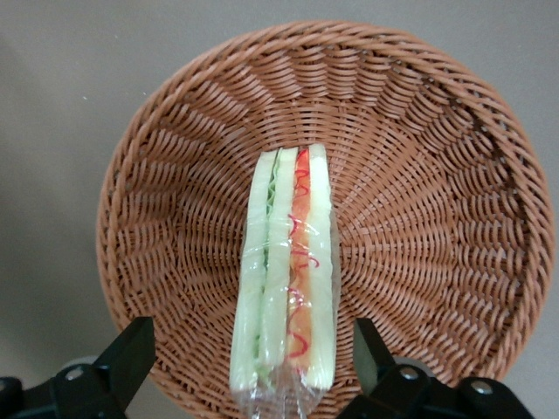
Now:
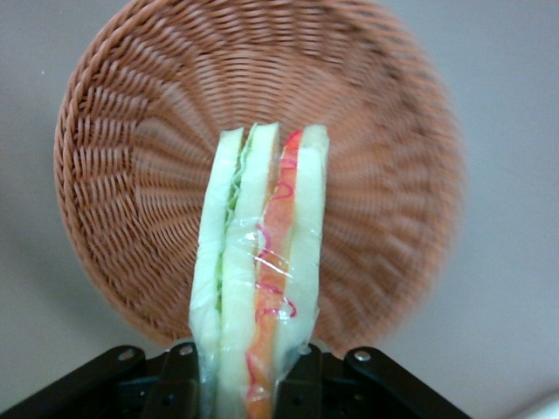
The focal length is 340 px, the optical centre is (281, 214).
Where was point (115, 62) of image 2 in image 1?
[187, 105]
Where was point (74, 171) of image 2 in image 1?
[121, 218]
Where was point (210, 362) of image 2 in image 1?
moved
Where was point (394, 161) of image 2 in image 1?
[464, 233]
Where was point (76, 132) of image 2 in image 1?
[130, 175]
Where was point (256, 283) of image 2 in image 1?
moved
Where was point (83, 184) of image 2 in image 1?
[127, 232]
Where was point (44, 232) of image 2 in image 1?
[61, 272]
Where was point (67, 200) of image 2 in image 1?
[109, 249]
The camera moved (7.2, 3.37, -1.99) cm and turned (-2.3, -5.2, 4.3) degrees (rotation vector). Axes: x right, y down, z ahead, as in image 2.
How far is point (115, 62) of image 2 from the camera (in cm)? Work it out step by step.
In image 1: (187, 105)
Lens distortion: small
Without the rotation = (187, 105) rotated by (2.3, 5.2, -4.3) degrees = (210, 99)
Shift in x = 210 − 115 = 95 px
Pixels from centre = 210 − 281 = -71 px
Depth = (focal length × move right − pixels from centre × move ahead) ÷ shift = (340 × 7.2 − (-71) × (-1.99)) ÷ 95 = (2448 − 141.29) ÷ 95 = 2306.71 ÷ 95 = 24.3 cm
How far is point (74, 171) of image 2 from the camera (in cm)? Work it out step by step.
In image 1: (121, 218)
Lens distortion: small
Without the rotation = (121, 218) rotated by (2.3, 5.2, -4.3) degrees = (157, 215)
Shift in x = 157 − 74 = 83 px
Pixels from centre = 157 − 281 = -124 px
Depth = (focal length × move right − pixels from centre × move ahead) ÷ shift = (340 × 7.2 − (-124) × (-1.99)) ÷ 83 = (2448 − 246.76) ÷ 83 = 2201.24 ÷ 83 = 26.5 cm
